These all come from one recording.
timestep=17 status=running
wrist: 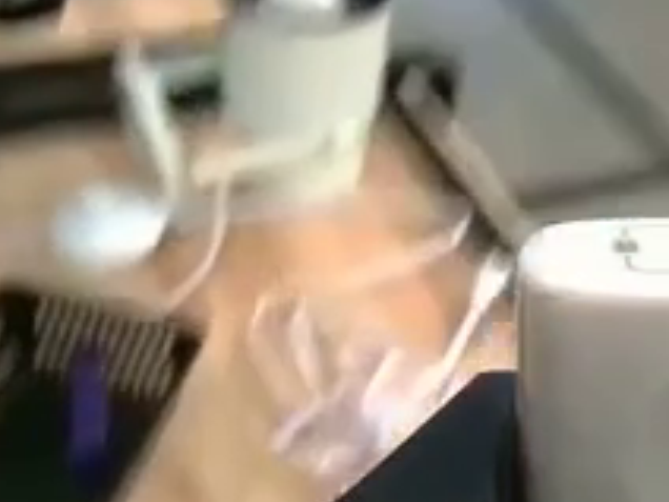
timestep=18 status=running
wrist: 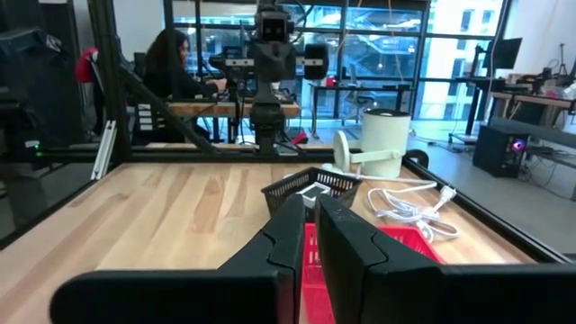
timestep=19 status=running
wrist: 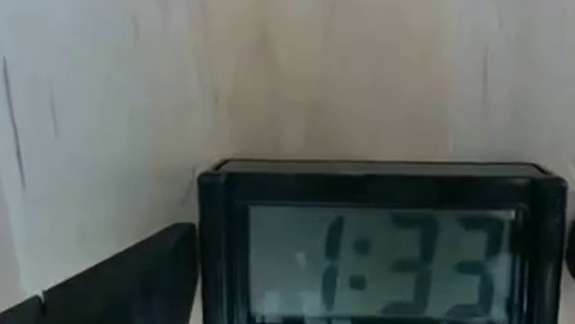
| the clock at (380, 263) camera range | 0.097 m |
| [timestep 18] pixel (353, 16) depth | 4.415 m |
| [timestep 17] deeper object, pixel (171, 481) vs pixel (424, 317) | pixel (424, 317) |
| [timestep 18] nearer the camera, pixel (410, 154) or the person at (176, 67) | pixel (410, 154) |
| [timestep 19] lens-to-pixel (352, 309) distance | 0.099 m |
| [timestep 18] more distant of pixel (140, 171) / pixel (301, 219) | pixel (140, 171) |
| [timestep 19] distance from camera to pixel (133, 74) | 0.106 m |
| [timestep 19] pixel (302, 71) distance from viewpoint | 0.101 m |
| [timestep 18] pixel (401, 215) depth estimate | 0.468 m |
